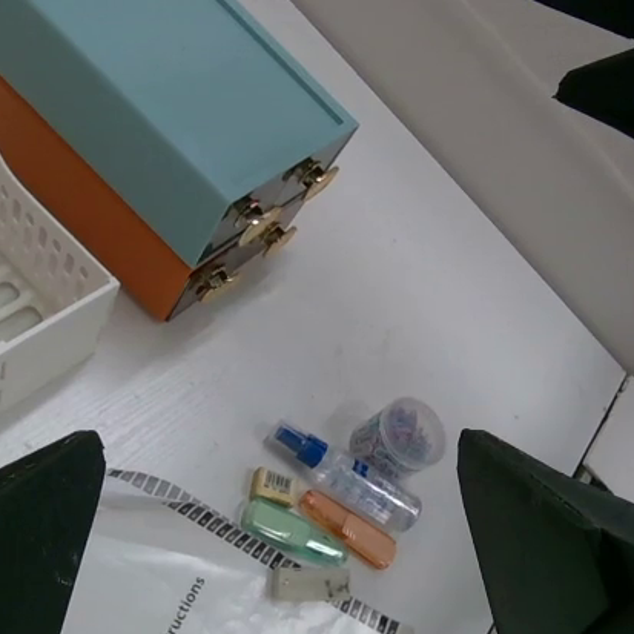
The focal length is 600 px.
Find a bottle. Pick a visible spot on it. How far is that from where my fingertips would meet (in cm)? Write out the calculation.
Where the fingertips would meet: pixel (275, 442), depth: about 14.9 cm
Bottle: pixel (336, 475), depth: about 46.6 cm
Ahead = object depth - fingertip depth = 46.6 - 14.9 = 31.7 cm
Right of the fingertips: about 3.5 cm
Down from the fingertips: about 6.0 cm
Straight-line distance = sqrt(ahead^2 + right^2 + down^2) = sqrt(31.7^2 + 3.5^2 + 6.0^2) = 32.5 cm
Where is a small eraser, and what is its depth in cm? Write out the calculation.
Location: (310, 584)
Opposite edges: (270, 584), (349, 584)
Size in the image = 349 - 270 = 79 px
True size: about 5.6 cm
Distance = focal length * true size / size in the image = 600 * 5.6 / 79 = 42.5 cm
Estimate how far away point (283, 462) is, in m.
0.47
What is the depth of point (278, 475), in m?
0.45
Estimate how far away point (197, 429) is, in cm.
44.8
